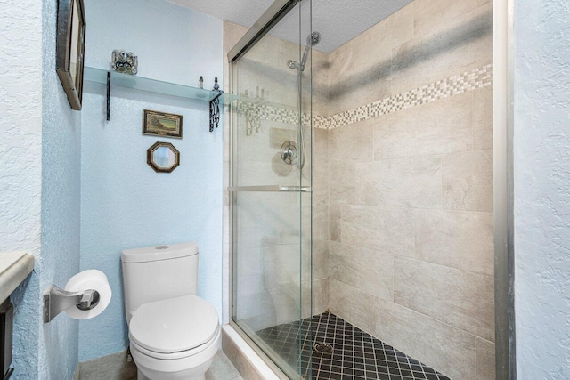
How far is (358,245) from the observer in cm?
222

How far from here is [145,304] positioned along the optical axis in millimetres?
1503

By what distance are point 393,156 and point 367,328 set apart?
1.33m

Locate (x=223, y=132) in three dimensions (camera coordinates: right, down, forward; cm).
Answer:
(-46, -43, 202)

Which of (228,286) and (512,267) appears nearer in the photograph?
(512,267)

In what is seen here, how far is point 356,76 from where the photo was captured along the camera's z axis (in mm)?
2287

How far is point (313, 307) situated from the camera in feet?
7.95

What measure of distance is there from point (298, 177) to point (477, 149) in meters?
1.02

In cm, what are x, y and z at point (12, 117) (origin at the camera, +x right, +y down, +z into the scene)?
(-54, -14, 54)

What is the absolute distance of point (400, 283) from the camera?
1898mm

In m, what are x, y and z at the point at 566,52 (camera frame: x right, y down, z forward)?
(0.56, -0.27, 0.55)

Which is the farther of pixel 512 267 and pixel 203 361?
pixel 203 361

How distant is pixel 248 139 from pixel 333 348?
1554mm

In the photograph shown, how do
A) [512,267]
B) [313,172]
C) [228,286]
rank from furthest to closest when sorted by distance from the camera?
1. [313,172]
2. [228,286]
3. [512,267]

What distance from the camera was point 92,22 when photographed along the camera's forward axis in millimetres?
1601

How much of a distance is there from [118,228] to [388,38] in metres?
2.26

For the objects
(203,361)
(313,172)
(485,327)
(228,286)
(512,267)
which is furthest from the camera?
(313,172)

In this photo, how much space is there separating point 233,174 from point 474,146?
1.51 m

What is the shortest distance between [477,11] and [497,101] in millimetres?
1291

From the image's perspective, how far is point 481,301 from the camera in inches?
58.1

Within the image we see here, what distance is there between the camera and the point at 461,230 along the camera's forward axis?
5.16ft

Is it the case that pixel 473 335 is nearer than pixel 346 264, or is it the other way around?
pixel 473 335

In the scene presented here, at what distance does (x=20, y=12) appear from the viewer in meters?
0.55
